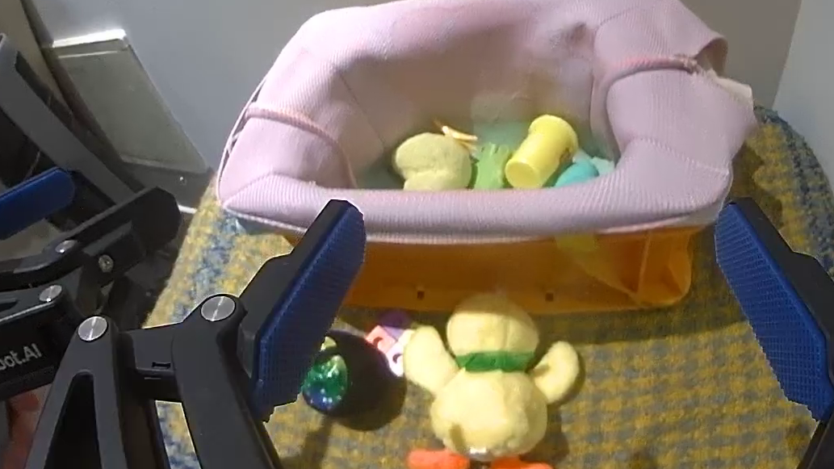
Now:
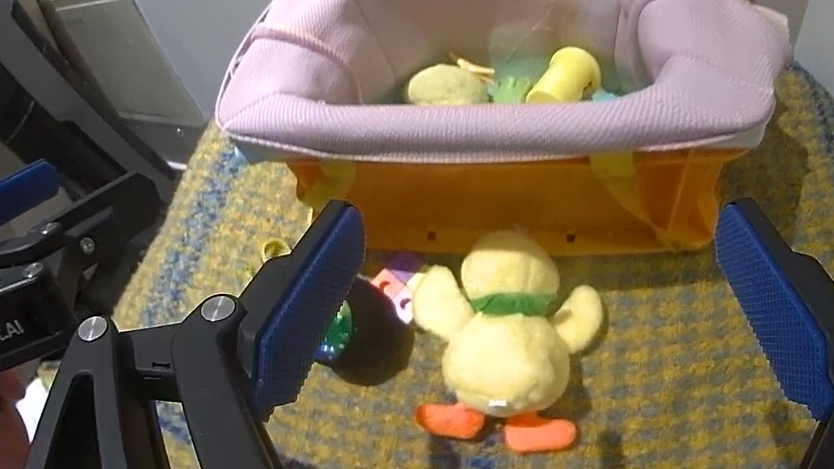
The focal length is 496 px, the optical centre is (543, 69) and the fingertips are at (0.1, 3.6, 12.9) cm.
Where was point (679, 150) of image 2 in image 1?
[637, 231]
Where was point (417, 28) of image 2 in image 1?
[403, 98]
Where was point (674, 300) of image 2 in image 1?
[647, 353]
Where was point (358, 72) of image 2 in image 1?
[346, 147]
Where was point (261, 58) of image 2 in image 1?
[256, 138]
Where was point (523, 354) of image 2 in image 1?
[501, 407]
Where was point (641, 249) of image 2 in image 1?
[616, 306]
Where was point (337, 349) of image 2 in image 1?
[335, 401]
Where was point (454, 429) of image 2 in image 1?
out of view
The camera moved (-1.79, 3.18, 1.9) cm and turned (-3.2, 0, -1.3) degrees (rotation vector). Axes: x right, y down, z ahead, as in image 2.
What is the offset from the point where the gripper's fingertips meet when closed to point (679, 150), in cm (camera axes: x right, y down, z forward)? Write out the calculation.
Match in image 1: (637, 231)
Lens distortion: too large to triangulate
Depth ≈ 24.6 cm
Right of the camera ≈ 7.0 cm
Down from the camera ≈ 4.2 cm
From the fingertips = (right, down, depth) − fingertips = (7.0, 4.2, 24.6) − (0.1, 3.6, 12.9) = (6.9, 0.6, 11.7) cm
Is that point where the fingertips would close? no
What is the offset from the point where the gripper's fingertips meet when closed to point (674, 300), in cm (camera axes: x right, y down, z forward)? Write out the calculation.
Match in image 1: (647, 353)
Lens distortion: noticeable, but triangulation still works here
With the camera's turn undone = (647, 353) rotated by (3.2, 0, 1.3) degrees = (638, 320)
Disparity in x = 638 − 674 = -36 px
Pixels from centre = 638 − 543 = 95 px
Depth = (focal length × move right − pixels from centre × move ahead) ÷ disparity = (496 × (-1.79) − 95 × 1.9) ÷ (-36) = (-887.84 − 180.5) ÷ (-36) = -1068.34 ÷ (-36) = 29.7 cm
Right of the camera ≈ 8.8 cm
Down from the camera ≈ 15.4 cm
From the fingertips = (right, down, depth) − fingertips = (8.8, 15.4, 29.7) − (0.1, 3.6, 12.9) = (8.7, 11.8, 16.8) cm
Is that point where the fingertips would close? no
